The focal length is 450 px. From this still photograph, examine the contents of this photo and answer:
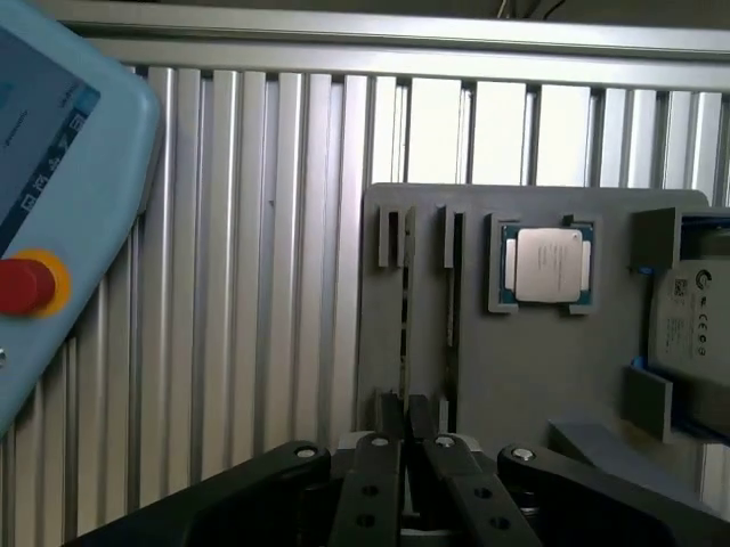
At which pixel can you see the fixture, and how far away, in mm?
[525, 376], 270 mm

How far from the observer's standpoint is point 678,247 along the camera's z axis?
0.750 ft

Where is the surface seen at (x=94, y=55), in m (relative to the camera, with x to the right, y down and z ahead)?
(-0.145, -0.120, 0.239)

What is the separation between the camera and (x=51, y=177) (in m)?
0.24

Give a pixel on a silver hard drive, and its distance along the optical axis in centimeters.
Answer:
(689,320), 23.1 centimeters

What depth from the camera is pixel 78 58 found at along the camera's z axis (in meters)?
0.24

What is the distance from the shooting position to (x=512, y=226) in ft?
0.84

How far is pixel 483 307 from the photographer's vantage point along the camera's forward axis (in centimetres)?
26.9

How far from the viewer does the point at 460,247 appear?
247 millimetres

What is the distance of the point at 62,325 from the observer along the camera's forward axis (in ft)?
0.81

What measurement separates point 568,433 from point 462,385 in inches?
2.56

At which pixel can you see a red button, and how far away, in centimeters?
(26, 285), 22.4 centimeters

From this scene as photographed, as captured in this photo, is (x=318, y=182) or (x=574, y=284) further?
(x=318, y=182)

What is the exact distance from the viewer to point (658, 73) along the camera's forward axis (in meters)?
0.27

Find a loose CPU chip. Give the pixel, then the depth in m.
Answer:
(548, 263), 0.254 m

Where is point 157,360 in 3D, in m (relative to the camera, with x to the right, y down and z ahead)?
(-0.129, 0.051, 0.279)

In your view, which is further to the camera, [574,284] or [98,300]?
[98,300]

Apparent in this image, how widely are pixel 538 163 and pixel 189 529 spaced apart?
266 mm

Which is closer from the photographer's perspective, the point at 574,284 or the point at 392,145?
the point at 574,284

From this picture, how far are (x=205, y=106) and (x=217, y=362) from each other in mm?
160

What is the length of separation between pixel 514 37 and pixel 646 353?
0.21m
